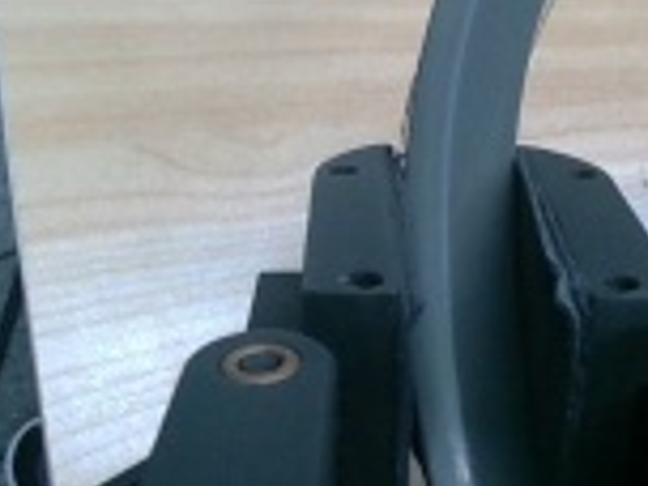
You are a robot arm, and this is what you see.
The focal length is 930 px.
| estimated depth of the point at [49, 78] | 25.4 cm |
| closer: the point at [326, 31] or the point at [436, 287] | the point at [436, 287] |
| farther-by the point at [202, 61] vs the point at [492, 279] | 17.0 cm |
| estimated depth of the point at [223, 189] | 25.2 cm |
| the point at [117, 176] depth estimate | 24.8 cm |
